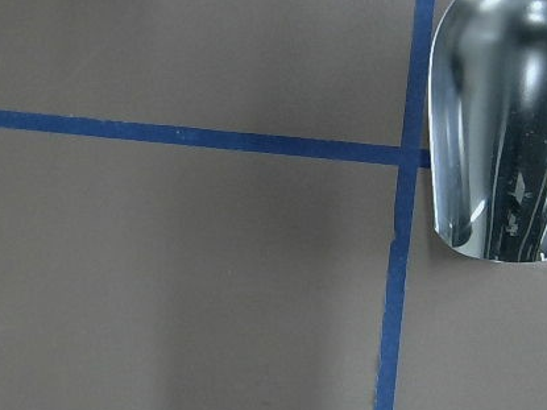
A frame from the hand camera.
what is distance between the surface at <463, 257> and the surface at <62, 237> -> Roughly 22.1 centimeters in a straight line.
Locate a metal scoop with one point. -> <533, 111>
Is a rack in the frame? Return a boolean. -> False
